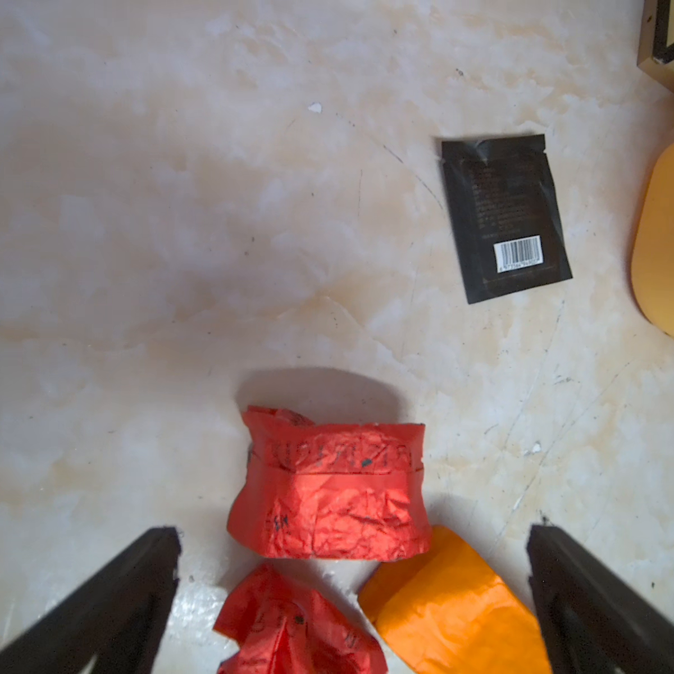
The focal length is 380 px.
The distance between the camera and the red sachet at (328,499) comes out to 15.8 centimeters.
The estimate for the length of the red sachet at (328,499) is 8.1 centimeters.
